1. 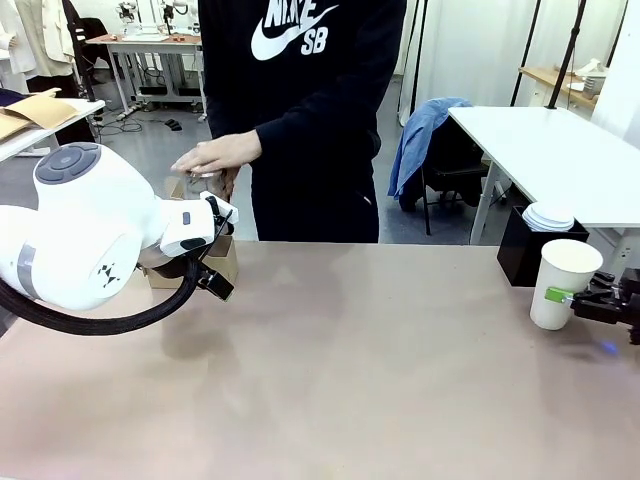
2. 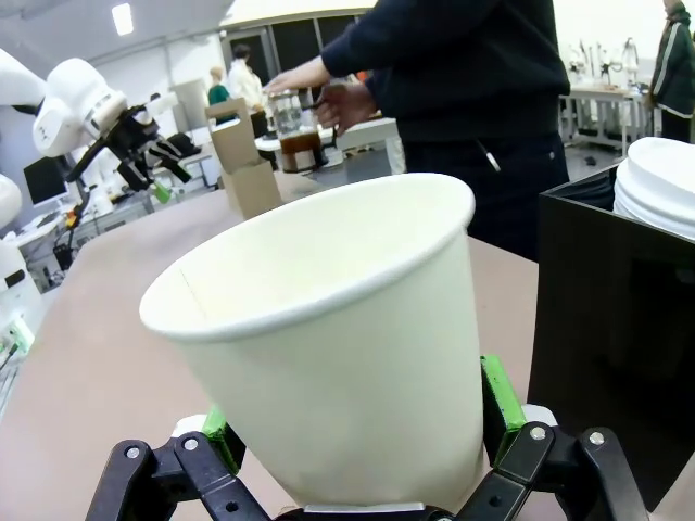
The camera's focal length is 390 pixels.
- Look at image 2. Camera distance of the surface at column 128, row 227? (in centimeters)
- 92 cm
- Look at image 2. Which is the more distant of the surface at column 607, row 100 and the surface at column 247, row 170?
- the surface at column 607, row 100
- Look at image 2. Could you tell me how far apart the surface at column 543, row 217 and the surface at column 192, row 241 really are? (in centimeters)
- 64 cm
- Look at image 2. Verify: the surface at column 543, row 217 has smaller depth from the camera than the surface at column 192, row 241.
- yep
